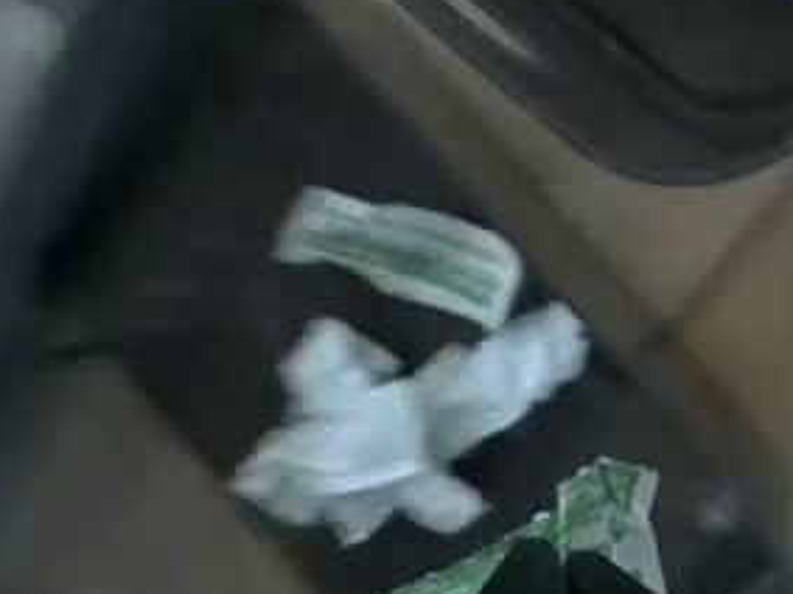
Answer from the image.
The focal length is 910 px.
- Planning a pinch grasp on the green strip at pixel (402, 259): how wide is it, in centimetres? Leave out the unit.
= 2.2
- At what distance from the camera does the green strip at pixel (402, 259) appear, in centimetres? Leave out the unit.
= 21.8
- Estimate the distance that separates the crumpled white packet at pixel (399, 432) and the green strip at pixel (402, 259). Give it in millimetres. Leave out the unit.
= 43
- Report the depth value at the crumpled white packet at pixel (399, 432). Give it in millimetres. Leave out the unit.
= 229
